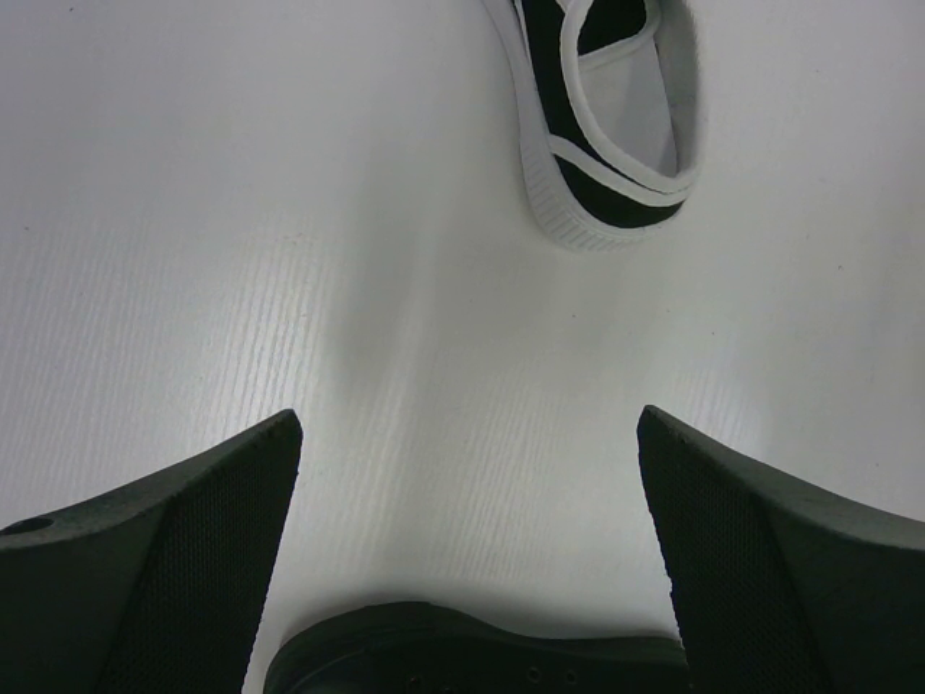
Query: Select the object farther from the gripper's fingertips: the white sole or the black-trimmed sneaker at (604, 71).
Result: black-trimmed sneaker
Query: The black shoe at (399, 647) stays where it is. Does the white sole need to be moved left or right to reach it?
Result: left
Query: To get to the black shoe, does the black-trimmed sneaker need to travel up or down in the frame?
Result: down
